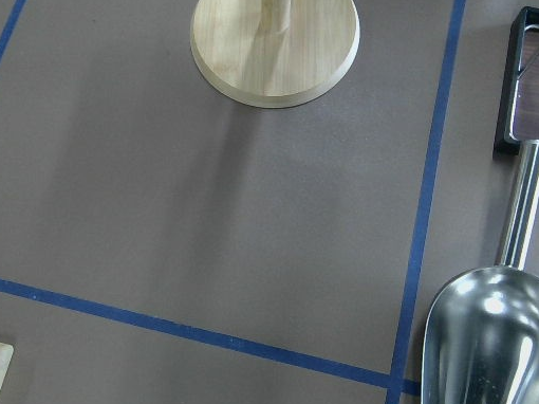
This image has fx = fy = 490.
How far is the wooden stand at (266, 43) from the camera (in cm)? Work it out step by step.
True size ≈ 14.8 cm
Endpoints: (191, 43), (358, 43)
Apparent size = 358 − 191 = 167 px
Distance from the camera = focal length × true size / apparent size = 490 × 14.8 / 167 = 43.4 cm
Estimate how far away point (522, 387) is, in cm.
33.4
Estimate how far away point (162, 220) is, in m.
0.405
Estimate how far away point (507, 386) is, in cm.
33.6
